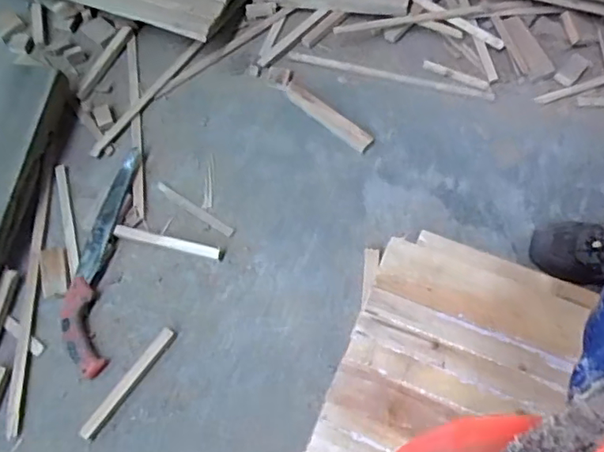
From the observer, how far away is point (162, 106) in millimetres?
1001

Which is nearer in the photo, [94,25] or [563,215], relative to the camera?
[563,215]

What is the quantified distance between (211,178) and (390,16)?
1.525 ft

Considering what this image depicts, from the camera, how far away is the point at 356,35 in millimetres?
1020

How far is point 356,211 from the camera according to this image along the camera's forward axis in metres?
0.892

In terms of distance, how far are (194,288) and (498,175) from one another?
1.802ft

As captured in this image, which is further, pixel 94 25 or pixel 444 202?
pixel 94 25

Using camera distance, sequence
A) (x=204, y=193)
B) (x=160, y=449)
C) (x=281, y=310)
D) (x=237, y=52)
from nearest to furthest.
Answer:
(x=160, y=449)
(x=281, y=310)
(x=204, y=193)
(x=237, y=52)

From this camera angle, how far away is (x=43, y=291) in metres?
0.850

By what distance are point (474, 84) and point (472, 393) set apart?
0.604 meters

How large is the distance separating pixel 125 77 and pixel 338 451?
0.800 m

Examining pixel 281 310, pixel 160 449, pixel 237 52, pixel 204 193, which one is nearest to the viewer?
pixel 160 449

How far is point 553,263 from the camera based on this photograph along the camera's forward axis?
803mm

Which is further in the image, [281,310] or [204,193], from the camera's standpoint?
[204,193]

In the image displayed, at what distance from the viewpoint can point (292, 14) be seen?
1.068m

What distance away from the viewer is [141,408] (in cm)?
77.8

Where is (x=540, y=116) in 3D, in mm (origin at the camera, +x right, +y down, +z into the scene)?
(429, -197, 955)

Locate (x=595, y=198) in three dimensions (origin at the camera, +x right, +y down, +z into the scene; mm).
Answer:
(490, -45, 884)

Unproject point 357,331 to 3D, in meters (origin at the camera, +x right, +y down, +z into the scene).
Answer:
(0.067, 0.128, 0.642)

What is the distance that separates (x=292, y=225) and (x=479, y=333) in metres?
0.364

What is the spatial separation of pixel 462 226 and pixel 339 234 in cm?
20.4

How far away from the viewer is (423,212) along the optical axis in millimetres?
883

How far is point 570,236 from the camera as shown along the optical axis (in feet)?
2.643
